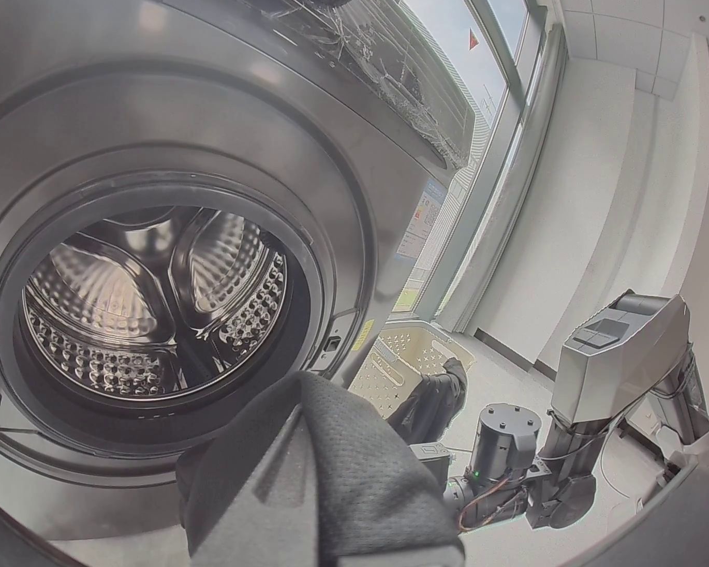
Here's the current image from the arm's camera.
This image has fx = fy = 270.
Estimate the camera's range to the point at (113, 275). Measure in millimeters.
About 354 millimeters.
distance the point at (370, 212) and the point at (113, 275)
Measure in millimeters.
About 444 millimeters.
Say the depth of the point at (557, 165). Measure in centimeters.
About 180.1 centimeters.
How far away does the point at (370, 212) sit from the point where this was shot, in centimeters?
About 27.1 centimeters.
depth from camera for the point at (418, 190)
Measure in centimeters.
About 31.0 centimeters.
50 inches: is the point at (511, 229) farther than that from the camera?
Yes.
